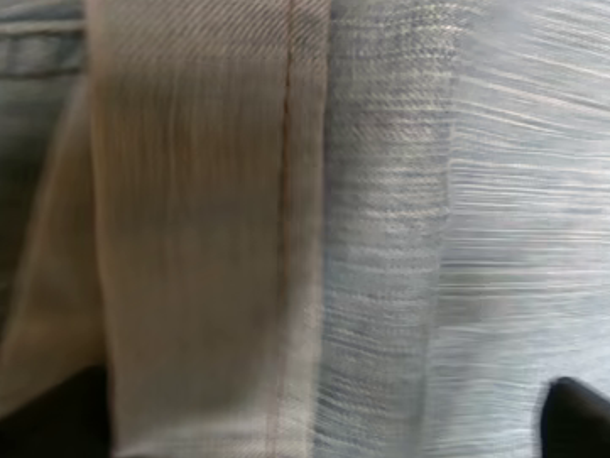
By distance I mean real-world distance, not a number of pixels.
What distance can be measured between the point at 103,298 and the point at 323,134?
0.049 m

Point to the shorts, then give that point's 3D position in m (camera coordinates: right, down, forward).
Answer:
(551, 169), at (0.051, -0.012, 0.109)

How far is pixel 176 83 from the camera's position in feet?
0.295

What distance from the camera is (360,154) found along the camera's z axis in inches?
3.85

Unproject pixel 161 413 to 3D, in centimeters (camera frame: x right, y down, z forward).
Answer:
(-2.6, 3.4, 10.4)

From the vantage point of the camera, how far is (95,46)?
8.8 centimetres

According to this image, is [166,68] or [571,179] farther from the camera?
[571,179]

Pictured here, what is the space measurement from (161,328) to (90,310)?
14 millimetres

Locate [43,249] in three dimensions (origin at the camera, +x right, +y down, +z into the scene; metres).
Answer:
(-0.047, 0.004, 0.101)

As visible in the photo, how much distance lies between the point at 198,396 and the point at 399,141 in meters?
0.060

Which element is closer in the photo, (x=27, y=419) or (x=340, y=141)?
(x=27, y=419)

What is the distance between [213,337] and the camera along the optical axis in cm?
10.4

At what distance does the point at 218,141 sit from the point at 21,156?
0.109 feet

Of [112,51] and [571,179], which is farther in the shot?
[571,179]

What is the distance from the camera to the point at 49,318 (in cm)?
10.3

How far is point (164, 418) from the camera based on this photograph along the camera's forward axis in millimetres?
104

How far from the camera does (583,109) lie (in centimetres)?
10.4

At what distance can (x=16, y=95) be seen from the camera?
0.089 m
